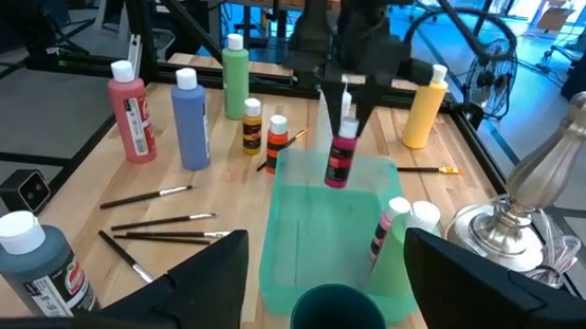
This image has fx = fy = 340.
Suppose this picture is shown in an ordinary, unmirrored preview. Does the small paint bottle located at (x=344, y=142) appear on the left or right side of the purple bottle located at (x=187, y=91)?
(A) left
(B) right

B

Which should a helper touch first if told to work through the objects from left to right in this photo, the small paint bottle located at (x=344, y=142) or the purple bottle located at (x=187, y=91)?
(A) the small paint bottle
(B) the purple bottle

B

